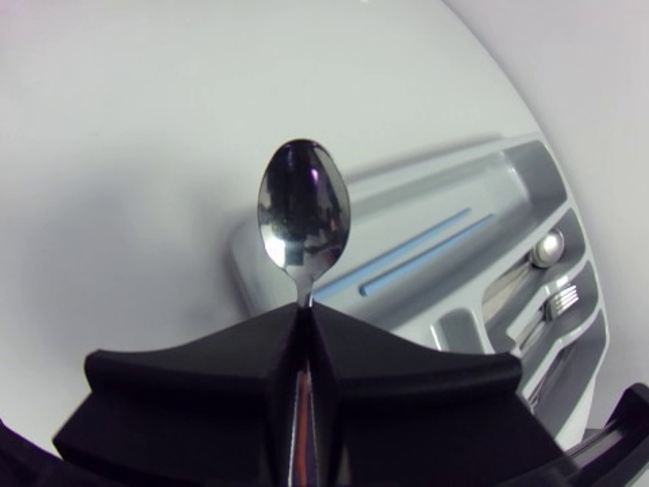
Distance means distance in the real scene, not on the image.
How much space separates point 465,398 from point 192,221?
0.556 ft

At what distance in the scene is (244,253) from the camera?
0.485 ft

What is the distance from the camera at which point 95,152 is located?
0.509ft

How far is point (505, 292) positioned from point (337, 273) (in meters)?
0.172

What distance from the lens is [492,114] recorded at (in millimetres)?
348

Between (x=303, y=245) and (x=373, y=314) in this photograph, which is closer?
(x=303, y=245)

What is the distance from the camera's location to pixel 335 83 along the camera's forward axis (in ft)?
0.810

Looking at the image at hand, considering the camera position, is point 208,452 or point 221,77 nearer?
point 208,452

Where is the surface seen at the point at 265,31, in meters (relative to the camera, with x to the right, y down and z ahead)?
(-0.053, -0.199, 0.236)

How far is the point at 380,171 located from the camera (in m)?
0.236

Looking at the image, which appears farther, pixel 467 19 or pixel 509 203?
pixel 467 19

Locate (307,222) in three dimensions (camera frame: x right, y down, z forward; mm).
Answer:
(-5, -6, 92)

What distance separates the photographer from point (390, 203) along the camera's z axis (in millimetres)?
219

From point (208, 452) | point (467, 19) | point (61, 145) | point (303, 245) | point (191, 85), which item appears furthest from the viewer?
point (467, 19)

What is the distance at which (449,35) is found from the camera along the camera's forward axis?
38.2 centimetres

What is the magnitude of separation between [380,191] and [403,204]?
63 millimetres

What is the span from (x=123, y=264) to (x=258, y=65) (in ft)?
0.613

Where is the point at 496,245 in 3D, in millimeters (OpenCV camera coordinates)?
(150, 3, 237)

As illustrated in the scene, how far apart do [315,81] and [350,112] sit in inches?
1.63

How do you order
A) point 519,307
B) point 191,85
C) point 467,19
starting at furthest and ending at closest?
point 467,19 → point 519,307 → point 191,85

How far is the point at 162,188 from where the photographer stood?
16.9cm

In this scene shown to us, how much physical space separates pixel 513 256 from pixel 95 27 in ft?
1.350

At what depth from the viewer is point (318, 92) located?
9.27 inches
